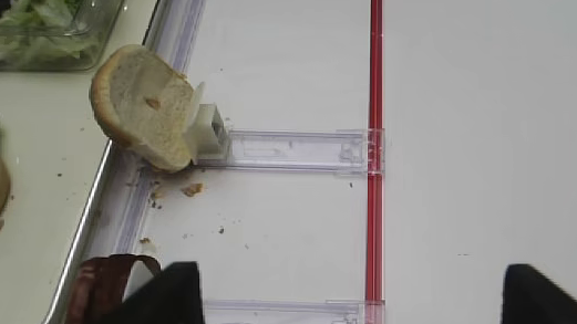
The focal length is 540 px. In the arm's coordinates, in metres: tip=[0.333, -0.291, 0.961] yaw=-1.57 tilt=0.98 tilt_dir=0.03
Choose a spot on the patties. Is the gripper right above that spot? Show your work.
Patties: at (107, 284)
Where the gripper would land: below the picture
Offset right in the picture ≈ -0.132 m
Offset up in the picture ≈ 0.064 m
Picture right, in the arm's axes = (cos(yaw), sin(yaw)) = (cos(-1.57), sin(-1.57)) = (0.001, -1.000)
Picture up, in the arm's axes = (-sin(yaw), cos(yaw)) = (1.000, 0.001)
Move = offset right × picture right + offset up × picture up = -0.132 × (0.001, -1.000) + 0.064 × (1.000, 0.001) = (0.064, 0.132) m
Goal = tip + move = (0.333, -0.291) + (0.064, 0.132) = (0.397, -0.159) m
Length of the move = √(0.064² + 0.132²) = 0.147 m
Lined up (within 0.02 m)? 0.147 ≥ 0.02, so no
